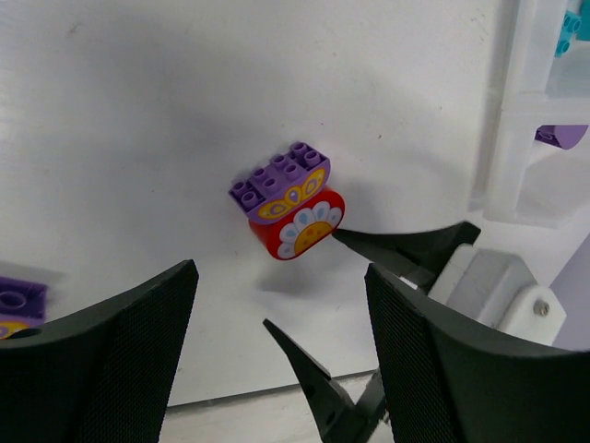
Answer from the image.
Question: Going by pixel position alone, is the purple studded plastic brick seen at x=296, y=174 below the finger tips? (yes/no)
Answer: No

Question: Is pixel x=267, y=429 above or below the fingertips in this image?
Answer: Below

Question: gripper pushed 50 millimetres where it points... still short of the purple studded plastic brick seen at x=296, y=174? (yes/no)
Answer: Yes

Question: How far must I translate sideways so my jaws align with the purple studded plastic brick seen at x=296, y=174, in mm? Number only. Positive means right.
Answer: +6

